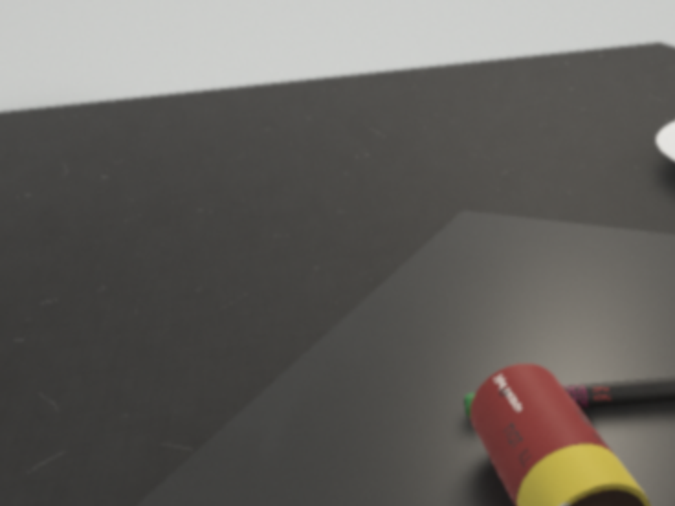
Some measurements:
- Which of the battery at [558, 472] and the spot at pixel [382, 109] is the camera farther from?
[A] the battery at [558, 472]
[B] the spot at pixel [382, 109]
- [B] the spot at pixel [382, 109]
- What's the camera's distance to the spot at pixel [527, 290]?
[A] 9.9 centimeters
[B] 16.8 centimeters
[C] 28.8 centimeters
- [C] 28.8 centimeters
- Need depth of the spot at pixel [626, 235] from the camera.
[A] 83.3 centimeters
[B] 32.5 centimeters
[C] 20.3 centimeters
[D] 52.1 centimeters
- [B] 32.5 centimeters
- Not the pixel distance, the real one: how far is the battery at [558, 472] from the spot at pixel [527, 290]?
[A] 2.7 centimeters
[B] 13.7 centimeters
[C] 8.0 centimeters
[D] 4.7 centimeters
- [B] 13.7 centimeters
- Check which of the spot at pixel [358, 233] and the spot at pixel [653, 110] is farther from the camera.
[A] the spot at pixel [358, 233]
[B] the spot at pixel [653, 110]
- [B] the spot at pixel [653, 110]
